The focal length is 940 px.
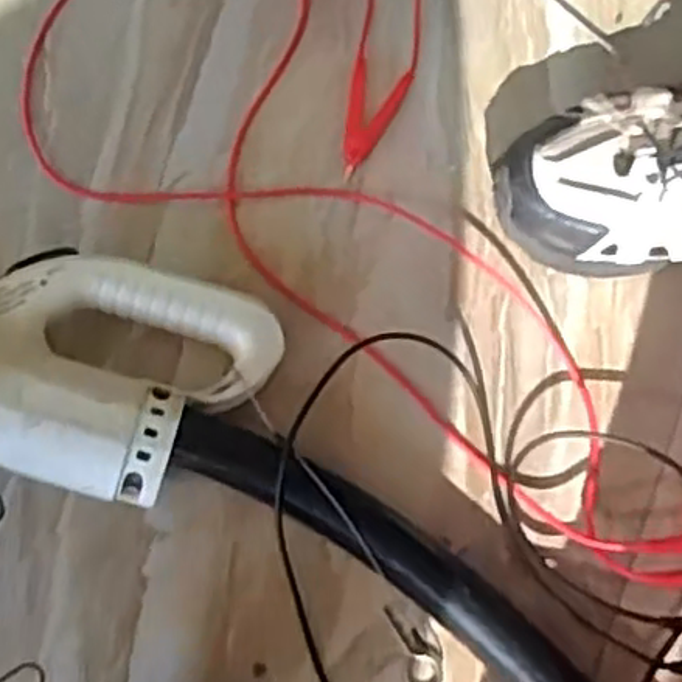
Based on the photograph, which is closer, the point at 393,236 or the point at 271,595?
the point at 271,595

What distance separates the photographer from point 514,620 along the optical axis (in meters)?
0.499

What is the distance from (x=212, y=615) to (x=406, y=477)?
12.8 centimetres

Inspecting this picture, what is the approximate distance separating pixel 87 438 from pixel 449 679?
0.219m

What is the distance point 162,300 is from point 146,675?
18.8 cm

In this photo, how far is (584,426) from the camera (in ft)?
1.774

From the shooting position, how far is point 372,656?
0.505m

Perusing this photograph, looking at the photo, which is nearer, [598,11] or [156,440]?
[156,440]

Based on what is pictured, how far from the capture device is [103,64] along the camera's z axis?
584 millimetres

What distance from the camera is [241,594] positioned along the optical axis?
0.501 metres

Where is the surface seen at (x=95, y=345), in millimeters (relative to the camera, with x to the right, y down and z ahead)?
(-140, 3, 528)

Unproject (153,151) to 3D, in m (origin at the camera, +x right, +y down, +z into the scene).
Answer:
(-0.118, -0.119, 0.574)

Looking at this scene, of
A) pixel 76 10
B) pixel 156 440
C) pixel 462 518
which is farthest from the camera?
pixel 76 10

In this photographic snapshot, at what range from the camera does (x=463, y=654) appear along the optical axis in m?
0.503

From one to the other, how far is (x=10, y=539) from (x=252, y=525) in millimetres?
128

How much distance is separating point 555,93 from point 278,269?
0.220 meters

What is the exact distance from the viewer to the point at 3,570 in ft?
1.600

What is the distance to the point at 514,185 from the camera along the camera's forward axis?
537 millimetres

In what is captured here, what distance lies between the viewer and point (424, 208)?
22.61 inches

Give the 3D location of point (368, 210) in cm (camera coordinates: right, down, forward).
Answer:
(1.7, -8.0, 57.1)

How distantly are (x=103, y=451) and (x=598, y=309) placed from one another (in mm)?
301

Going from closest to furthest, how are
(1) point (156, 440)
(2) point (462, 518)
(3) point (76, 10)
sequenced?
(1) point (156, 440), (2) point (462, 518), (3) point (76, 10)

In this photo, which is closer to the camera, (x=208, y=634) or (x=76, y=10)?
(x=208, y=634)
